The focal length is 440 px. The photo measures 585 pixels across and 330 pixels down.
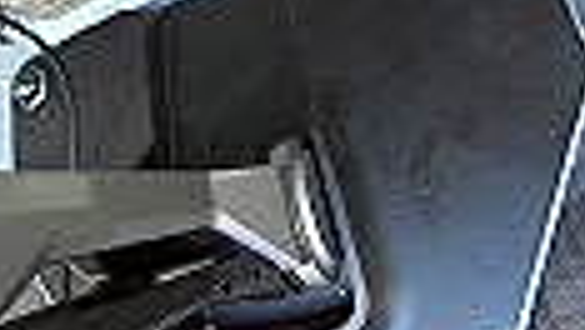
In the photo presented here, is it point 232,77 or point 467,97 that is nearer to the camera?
point 467,97

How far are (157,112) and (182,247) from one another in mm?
258

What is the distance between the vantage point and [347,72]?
0.424m

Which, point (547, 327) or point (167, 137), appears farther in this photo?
point (547, 327)

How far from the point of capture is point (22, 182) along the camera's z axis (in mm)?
144

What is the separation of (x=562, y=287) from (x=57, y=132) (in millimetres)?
691

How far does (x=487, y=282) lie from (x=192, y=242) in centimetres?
23.7

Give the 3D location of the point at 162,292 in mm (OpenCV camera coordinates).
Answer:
(-63, 62, 212)

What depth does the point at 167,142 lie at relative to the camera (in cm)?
50.5

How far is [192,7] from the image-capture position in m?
0.555

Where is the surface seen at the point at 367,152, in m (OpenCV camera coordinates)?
(0.069, -0.012, 0.406)

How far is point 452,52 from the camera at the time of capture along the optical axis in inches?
15.44

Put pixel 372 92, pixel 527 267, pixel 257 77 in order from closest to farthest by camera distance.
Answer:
pixel 527 267, pixel 372 92, pixel 257 77

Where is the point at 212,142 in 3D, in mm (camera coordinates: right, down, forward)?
(-91, -26, 494)

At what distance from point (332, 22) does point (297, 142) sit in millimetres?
144

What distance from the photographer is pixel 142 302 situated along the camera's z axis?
196 mm

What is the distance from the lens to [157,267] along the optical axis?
303 mm

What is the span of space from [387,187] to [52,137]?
426mm

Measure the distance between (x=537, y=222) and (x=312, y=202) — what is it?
0.585 ft

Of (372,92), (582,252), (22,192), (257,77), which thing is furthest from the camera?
(582,252)

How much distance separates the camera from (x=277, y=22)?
0.499 meters

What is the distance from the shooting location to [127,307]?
0.611ft
